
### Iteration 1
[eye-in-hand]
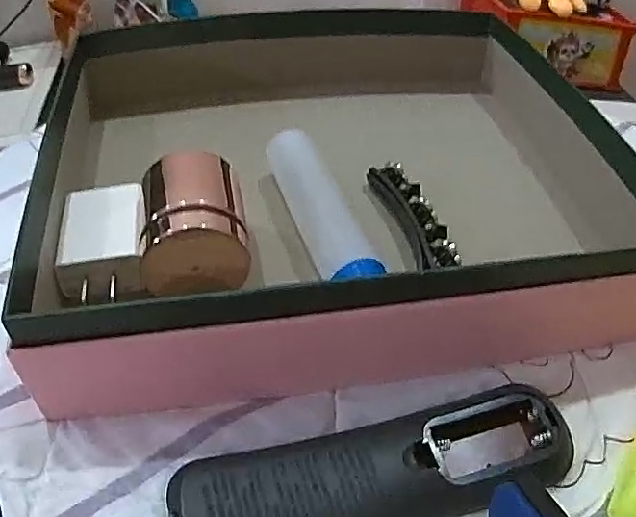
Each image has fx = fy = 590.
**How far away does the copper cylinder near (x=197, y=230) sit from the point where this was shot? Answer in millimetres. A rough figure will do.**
221 mm


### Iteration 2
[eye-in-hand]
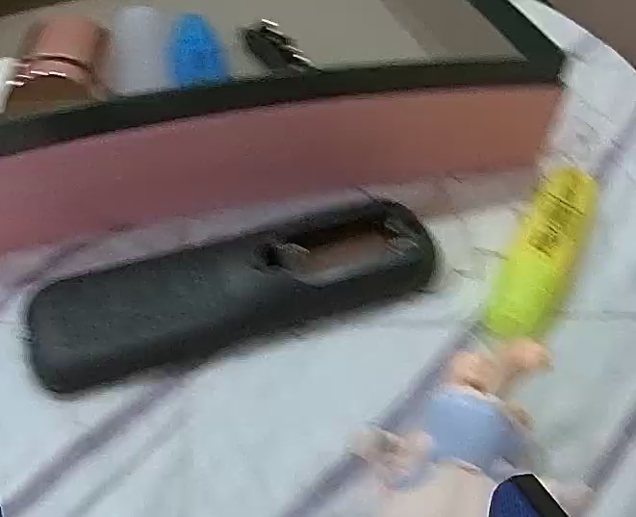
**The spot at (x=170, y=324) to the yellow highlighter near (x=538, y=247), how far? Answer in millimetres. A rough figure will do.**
139 mm

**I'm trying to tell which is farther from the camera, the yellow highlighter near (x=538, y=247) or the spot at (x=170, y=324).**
the yellow highlighter near (x=538, y=247)

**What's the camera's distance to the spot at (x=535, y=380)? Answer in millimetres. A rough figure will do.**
196 mm

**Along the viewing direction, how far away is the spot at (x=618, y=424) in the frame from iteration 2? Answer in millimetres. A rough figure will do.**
185 mm

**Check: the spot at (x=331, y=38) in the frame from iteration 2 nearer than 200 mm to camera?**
no

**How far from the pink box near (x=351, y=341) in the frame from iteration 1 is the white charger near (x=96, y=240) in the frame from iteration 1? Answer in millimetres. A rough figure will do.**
119 mm

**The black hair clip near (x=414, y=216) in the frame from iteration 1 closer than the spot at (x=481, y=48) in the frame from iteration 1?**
yes

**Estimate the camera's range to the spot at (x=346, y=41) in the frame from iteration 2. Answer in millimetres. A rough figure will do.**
322 mm

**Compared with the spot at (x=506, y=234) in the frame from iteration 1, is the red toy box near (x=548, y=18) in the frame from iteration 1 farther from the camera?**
yes

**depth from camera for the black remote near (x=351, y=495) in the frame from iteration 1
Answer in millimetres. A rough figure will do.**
185 mm

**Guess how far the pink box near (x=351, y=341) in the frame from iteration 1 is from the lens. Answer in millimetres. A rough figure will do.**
208 mm

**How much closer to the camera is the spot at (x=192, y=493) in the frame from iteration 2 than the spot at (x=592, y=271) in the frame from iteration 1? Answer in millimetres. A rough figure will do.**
51 mm

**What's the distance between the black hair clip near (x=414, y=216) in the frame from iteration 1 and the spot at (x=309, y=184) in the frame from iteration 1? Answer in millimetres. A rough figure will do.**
52 mm

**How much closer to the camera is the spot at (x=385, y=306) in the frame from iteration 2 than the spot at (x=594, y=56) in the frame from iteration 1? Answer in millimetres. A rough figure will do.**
860 mm

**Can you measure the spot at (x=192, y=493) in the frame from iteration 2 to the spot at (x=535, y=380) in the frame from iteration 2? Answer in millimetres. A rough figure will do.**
122 mm

